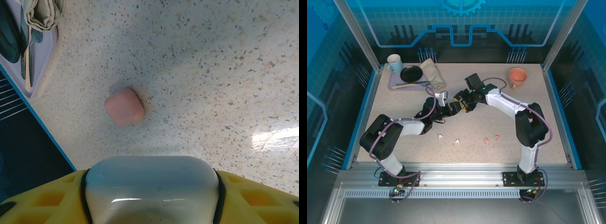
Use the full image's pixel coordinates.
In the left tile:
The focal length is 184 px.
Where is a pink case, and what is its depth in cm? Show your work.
Pixel: (124, 106)
Edge pixels: (117, 93), (132, 122)
Apparent span = sqrt((132 - 117)**2 + (122 - 93)**2) = 33 px
Real span ~ 4.3 cm
Depth = focal length * real span / apparent span = 184 * 4.3 / 33 = 24.0 cm
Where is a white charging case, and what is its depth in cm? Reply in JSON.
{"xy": [151, 184], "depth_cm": 6.9}
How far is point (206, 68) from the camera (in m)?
0.160
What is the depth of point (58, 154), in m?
0.620
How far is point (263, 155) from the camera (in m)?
0.167
